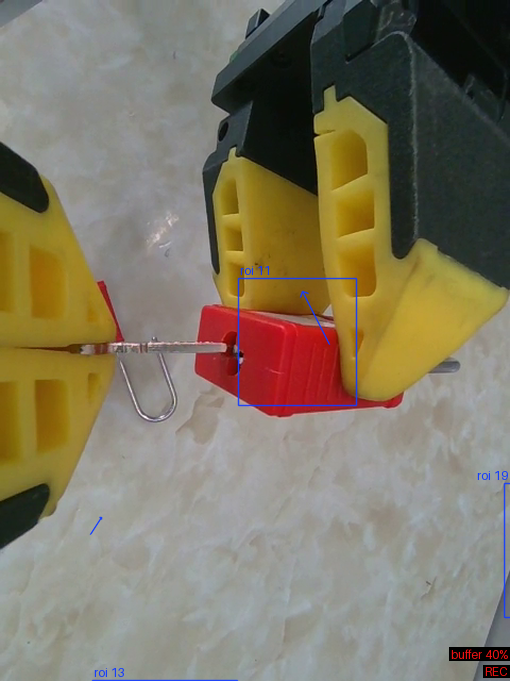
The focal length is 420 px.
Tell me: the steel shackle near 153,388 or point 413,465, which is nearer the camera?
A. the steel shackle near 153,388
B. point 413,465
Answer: A
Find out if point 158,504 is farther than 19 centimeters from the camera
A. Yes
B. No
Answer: A
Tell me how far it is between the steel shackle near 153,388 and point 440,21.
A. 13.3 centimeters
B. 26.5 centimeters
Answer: B
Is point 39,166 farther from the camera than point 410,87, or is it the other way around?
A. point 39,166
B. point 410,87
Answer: A
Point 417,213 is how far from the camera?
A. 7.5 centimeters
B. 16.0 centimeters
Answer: A
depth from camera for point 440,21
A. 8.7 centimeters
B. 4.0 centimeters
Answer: A
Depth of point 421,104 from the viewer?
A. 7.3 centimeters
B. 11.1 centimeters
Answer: A
